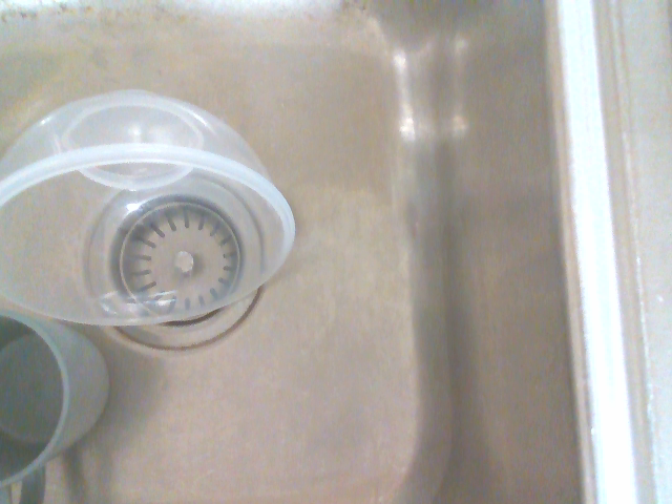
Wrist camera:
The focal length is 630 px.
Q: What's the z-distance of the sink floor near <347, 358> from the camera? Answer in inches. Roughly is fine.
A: 16
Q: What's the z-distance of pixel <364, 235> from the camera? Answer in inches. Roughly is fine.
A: 17
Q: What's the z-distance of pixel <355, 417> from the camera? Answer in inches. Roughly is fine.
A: 16
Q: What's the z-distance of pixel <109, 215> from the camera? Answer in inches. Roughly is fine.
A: 17
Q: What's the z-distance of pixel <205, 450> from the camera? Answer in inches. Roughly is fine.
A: 16
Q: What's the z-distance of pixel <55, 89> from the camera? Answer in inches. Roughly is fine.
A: 17
